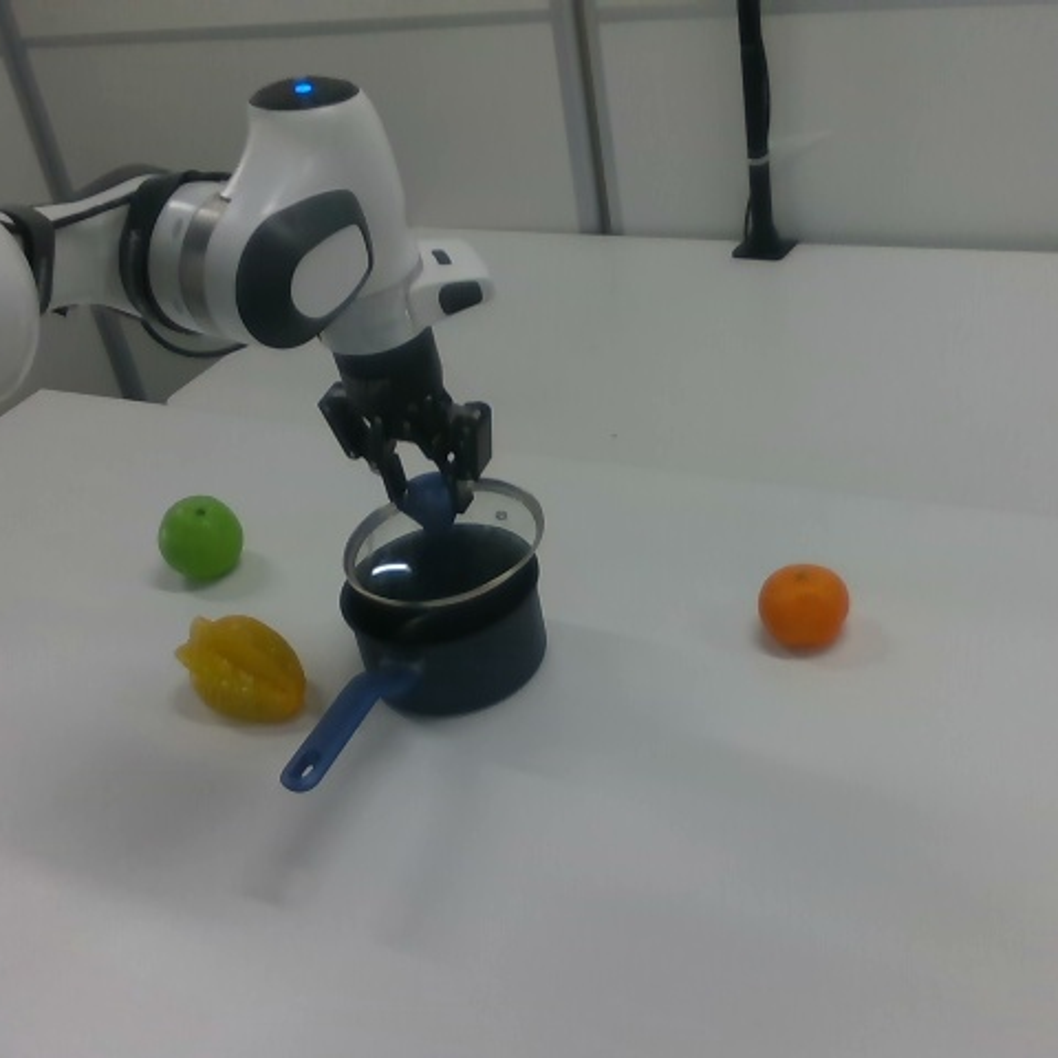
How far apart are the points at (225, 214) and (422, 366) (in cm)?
20.4
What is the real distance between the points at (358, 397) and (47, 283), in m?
0.245
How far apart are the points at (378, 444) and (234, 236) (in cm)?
27.0
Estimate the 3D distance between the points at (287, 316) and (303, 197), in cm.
7.4
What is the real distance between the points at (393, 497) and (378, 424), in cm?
9.0
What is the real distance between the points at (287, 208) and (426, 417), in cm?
23.1
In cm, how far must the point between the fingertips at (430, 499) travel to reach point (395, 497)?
2.9
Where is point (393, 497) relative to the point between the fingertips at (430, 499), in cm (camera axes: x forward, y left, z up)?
0.1, 3.1, 0.2
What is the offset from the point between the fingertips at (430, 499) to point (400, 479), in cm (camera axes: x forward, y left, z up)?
0.5, 2.6, 1.6
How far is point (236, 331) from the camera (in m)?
0.826
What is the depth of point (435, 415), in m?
0.999
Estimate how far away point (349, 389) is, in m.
0.981
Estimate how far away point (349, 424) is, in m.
1.055
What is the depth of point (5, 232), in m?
0.661
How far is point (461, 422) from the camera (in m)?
0.992
